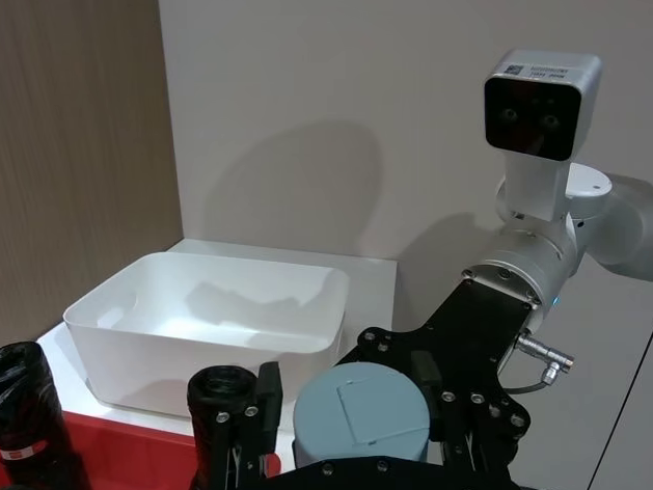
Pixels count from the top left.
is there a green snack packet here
nope
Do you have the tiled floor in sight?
nope
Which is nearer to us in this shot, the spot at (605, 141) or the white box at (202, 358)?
the white box at (202, 358)
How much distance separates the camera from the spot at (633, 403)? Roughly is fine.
877 millimeters
